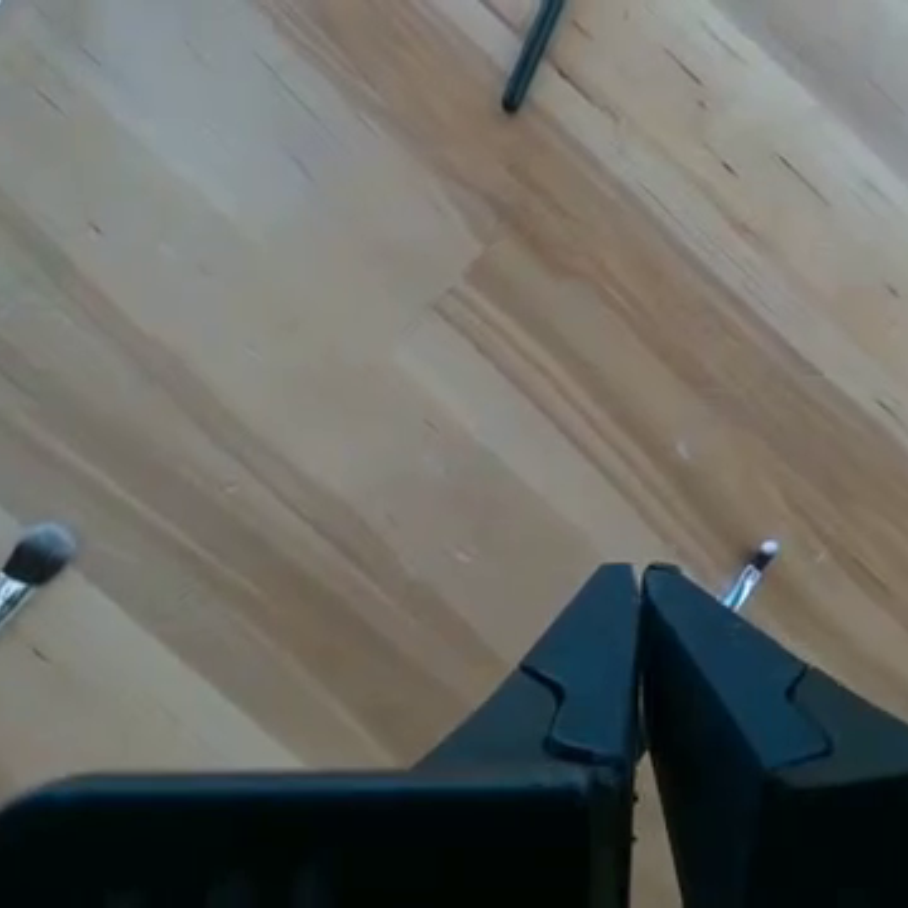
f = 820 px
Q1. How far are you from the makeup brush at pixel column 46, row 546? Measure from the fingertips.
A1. 16.0 cm

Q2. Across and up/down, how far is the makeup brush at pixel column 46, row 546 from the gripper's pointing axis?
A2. 13.6 cm to the left, 3.3 cm down

